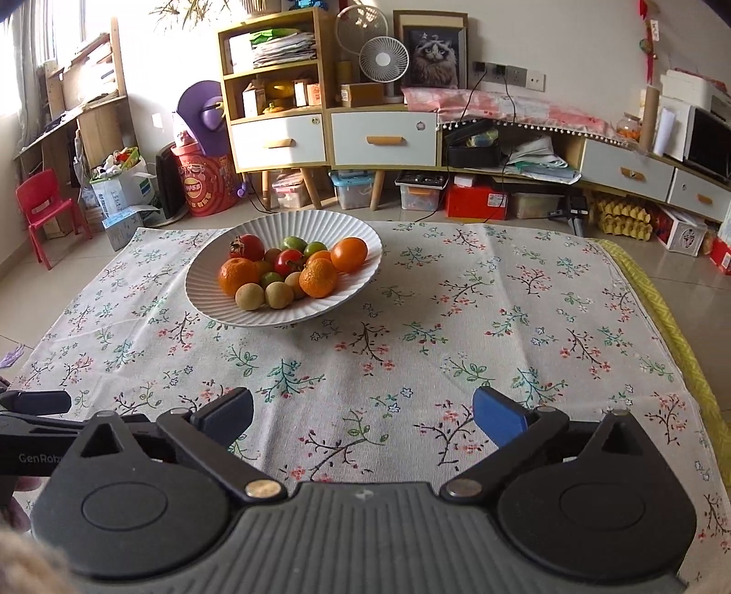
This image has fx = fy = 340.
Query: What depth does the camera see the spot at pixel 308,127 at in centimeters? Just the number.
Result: 105.6
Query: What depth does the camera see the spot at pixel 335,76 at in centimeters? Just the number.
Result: 102.4
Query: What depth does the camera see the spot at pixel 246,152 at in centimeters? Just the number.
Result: 114.3
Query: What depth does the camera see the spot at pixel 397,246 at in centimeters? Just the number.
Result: 41.4
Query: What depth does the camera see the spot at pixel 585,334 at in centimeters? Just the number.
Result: 27.5
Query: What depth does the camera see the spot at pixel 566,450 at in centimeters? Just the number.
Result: 7.4
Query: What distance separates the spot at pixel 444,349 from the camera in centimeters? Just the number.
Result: 28.3
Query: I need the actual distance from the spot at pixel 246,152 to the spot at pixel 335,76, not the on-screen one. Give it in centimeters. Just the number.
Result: 43.8
